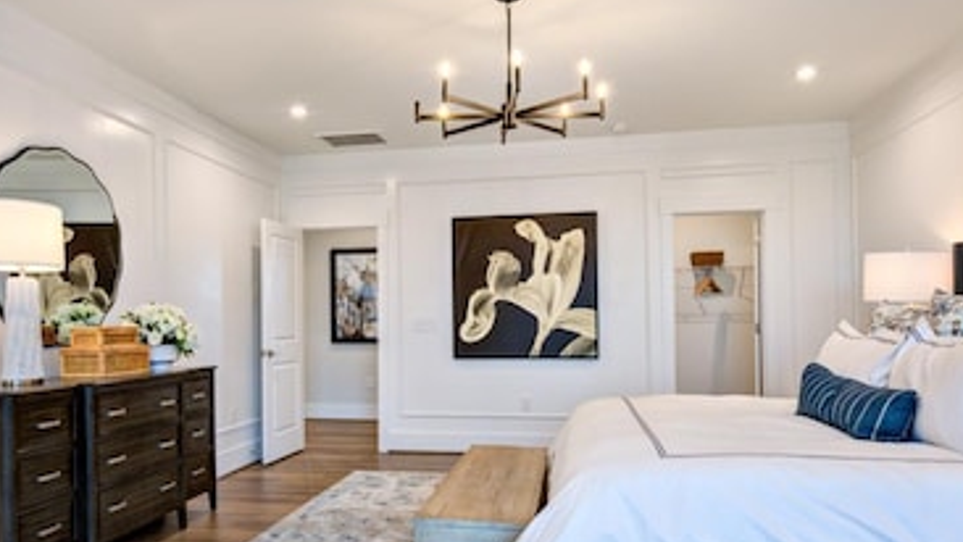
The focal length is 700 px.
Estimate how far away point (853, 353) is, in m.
3.09
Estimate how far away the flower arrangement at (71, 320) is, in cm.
365.8
